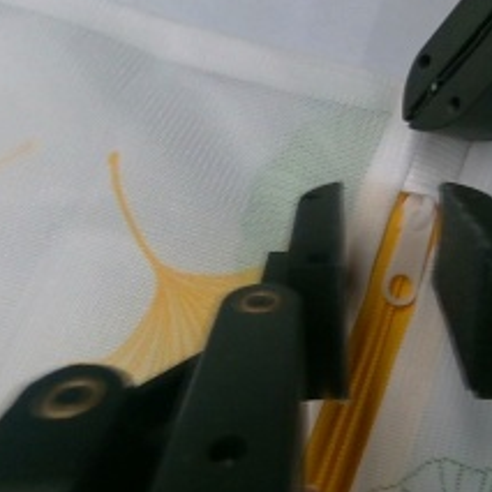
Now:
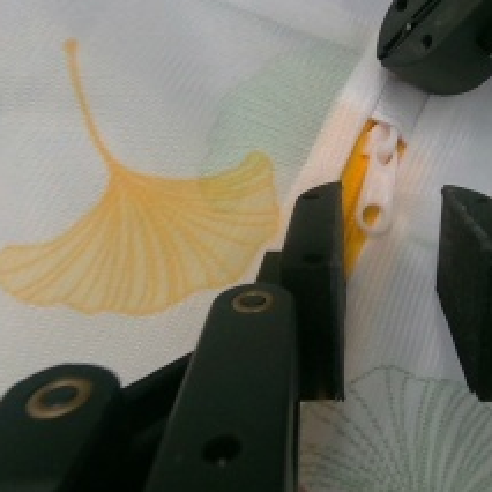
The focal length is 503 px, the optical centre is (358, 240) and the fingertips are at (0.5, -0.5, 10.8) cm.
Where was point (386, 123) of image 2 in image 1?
[420, 193]
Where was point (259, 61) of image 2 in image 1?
[288, 137]
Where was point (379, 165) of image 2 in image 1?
[411, 234]
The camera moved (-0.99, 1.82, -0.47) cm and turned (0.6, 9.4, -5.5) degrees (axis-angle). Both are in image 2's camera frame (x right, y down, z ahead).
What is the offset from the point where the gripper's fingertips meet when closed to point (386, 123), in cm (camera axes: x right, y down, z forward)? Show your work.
In image 1: (420, 193)
Lens distortion: small
Without the rotation = (420, 193) rotated by (-0.6, -9.4, 5.5) degrees = (341, 201)
Parallax in y = 201 - 123 = 78 px
Pixels from centre = 201 - 240 = -39 px
Depth = (focal length * move down - pixels from centre * move ahead) / parallax = (503 * 1.82 - (-39) * (-0.47)) / 78 = (915.46 - 18.33) / 78 = 897.13 / 78 = 11.5 cm
Right of the camera = (x - centre x) * depth / focal length = (386 - 358) * 11.5 / 503 = 0.6 cm
Down from the camera = (y - centre y) * depth / focal length = (123 - 240) * 11.5 / 503 = -2.7 cm
Offset = (right, down, depth) - fingertips = (0.6, -2.7, 11.5) - (0.5, -0.5, 10.8) = (0.1, -2.2, 0.7) cm
Between the fingers? no
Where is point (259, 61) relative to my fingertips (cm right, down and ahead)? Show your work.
In image 1: (288, 137)
Lens distortion: small
Without the rotation = (288, 137) rotated by (-0.6, -9.4, 5.5) degrees = (212, 128)
Parallax in y = 128 - 61 = 67 px
Pixels from centre = 128 - 240 = -112 px
Depth = (focal length * move down - pixels from centre * move ahead) / parallax = (503 * 1.82 - (-112) * (-0.47)) / 67 = (915.46 - 52.64) / 67 = 862.82 / 67 = 12.9 cm
Right of the camera = (x - centre x) * depth / focal length = (259 - 358) * 12.9 / 503 = -2.5 cm
Down from the camera = (y - centre y) * depth / focal length = (61 - 240) * 12.9 / 503 = -4.6 cm
Offset = (right, down, depth) - fingertips = (-2.5, -4.6, 12.9) - (0.5, -0.5, 10.8) = (-3.0, -4.1, 2.1) cm
Between the fingers? no
